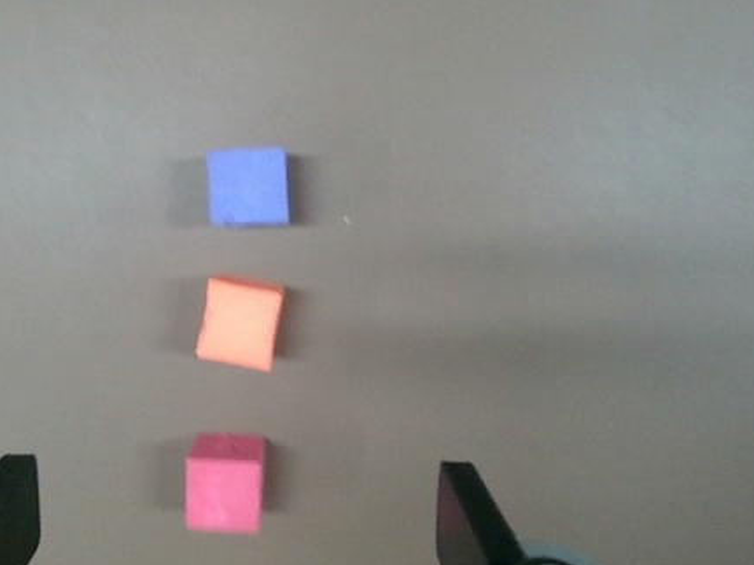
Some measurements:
If I wanted my jaws lined up with the pinkish-red cube at 224,485, how far would I slide sideways?
Answer: The left/right gap between the gripper fingers and the pinkish-red cube at 224,485 measures 37 mm to the left.
What's the along-axis gap between the gripper tips and the pinkish-red cube at 224,485?
Answer: The forward offset of the pinkish-red cube at 224,485 from the gripper's fingertips along the gripper's axis is 373 mm.
How much reach is still needed along the approach axis to get level with the orange block at 238,322?
Answer: Measured along the approach axis, the fingertips are short of the orange block at 238,322 by 399 mm.
In this picture, the orange block at 238,322 is left of the gripper or right?
Answer: Relative to my fingers, the orange block at 238,322 is on my left.
How far forward along the gripper's pointing direction does the purple-blue cube at 245,186 sit relative to the gripper's fingertips?
Answer: Ignoring sideways offset, the purple-blue cube at 245,186 is ahead of the fingertips along the gripper's axis by 375 mm.
